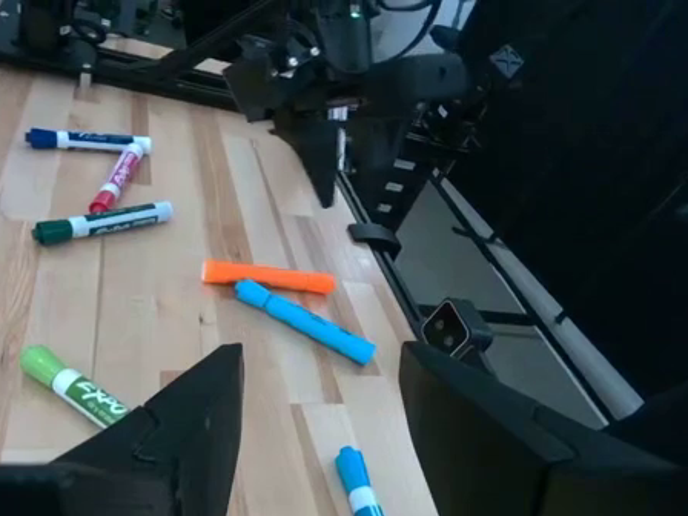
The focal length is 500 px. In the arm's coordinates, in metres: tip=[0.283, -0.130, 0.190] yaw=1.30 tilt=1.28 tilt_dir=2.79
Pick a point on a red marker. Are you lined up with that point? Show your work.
Red marker: pixel (109, 194)
Where the gripper would land if lowered straight down: below the image
Offset right in the image ≈ -0.124 m
Offset up in the image ≈ 0.319 m
Image right, in the arm's axes = (cos(yaw), sin(yaw)) = (cos(1.30), sin(1.30)) = (0.267, 0.964)
Image up, in the arm's axes = (-sin(yaw), cos(yaw)) = (-0.964, 0.267)
Move = offset right * image right + offset up * image up = -0.124 * (0.267, 0.964) + 0.319 * (-0.964, 0.267) = (-0.341, -0.034) m
Target = tip + move = (0.283, -0.130) + (-0.341, -0.034) = (-0.058, -0.164) m
Length of the move = sqrt((-0.341)^2 + (-0.034)^2) = 0.343 m
Lined up (within 0.02 m)? 0.343 >= 0.02, so no
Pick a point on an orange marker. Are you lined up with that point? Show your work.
Orange marker: pixel (221, 274)
Where the gripper would land if lowered straight down: below the image
Offset right in the image ≈ -0.014 m
Offset up in the image ≈ 0.258 m
Image right, in the arm's axes = (cos(yaw), sin(yaw)) = (cos(1.30), sin(1.30)) = (0.267, 0.964)
Image up, in the arm's axes = (-sin(yaw), cos(yaw)) = (-0.964, 0.267)
Move = offset right * image right + offset up * image up = -0.014 * (0.267, 0.964) + 0.258 * (-0.964, 0.267) = (-0.252, 0.055) m
Target = tip + move = (0.283, -0.130) + (-0.252, 0.055) = (0.031, -0.075) m
Length of the move = sqrt((-0.252)^2 + 0.055^2) = 0.258 m
Lined up (within 0.02 m)? 0.258 >= 0.02, so no
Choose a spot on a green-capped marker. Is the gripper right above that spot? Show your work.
Green-capped marker: pixel (43, 367)
Where the gripper would land if lowered straight down: below the image
Offset right in the image ≈ -0.110 m
Offset up in the image ≈ 0.128 m
Image right, in the arm's axes = (cos(yaw), sin(yaw)) = (cos(1.30), sin(1.30)) = (0.267, 0.964)
Image up, in the arm's axes = (-sin(yaw), cos(yaw)) = (-0.964, 0.267)
Move = offset right * image right + offset up * image up = -0.110 * (0.267, 0.964) + 0.128 * (-0.964, 0.267) = (-0.153, -0.072) m
Target = tip + move = (0.283, -0.130) + (-0.153, -0.072) = (0.130, -0.202) m
Length of the move = sqrt((-0.153)^2 + (-0.072)^2) = 0.169 m
Lined up (within 0.02 m)? 0.169 >= 0.02, so no
